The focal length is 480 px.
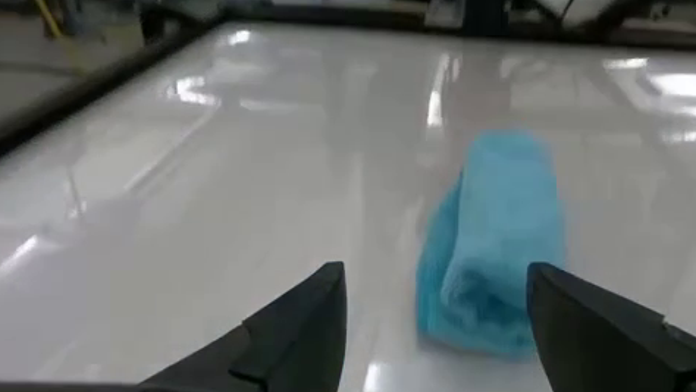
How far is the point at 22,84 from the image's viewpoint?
268.0cm

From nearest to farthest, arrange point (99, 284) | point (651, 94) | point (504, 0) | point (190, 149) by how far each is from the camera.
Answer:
1. point (99, 284)
2. point (190, 149)
3. point (651, 94)
4. point (504, 0)

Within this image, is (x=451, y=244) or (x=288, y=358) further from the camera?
(x=451, y=244)

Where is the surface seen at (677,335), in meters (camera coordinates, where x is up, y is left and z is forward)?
(-0.021, -0.049, 0.066)

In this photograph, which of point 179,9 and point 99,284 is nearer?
point 99,284

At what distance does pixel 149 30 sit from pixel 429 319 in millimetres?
620

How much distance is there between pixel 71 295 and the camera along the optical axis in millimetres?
271

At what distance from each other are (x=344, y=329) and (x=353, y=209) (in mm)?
232

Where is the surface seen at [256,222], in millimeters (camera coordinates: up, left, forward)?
(-18, 59, 321)

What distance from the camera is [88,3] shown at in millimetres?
3883

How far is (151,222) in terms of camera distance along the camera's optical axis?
0.324 meters

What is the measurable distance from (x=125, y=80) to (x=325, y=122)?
0.236 meters

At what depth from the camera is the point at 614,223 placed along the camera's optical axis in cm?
30.5

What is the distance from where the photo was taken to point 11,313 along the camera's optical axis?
263 mm

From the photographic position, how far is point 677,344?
63 mm

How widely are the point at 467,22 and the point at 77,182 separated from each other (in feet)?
1.642

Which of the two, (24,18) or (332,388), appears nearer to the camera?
(332,388)

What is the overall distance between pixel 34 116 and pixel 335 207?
287mm

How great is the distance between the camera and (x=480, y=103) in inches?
18.61

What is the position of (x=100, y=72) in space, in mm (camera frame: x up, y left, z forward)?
(125, 250, 513)

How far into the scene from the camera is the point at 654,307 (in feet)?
0.801

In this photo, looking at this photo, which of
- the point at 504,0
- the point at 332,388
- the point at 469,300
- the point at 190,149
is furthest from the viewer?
the point at 504,0

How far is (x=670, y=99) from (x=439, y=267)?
0.409 meters
